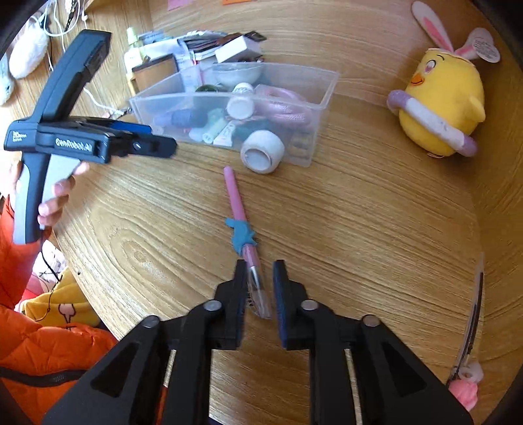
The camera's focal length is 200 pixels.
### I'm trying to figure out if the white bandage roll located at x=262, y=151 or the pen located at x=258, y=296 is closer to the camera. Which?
The pen.

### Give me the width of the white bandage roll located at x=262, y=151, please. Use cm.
Roughly 3.8 cm.

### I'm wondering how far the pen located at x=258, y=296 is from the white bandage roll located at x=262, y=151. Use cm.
Roughly 12.2 cm.

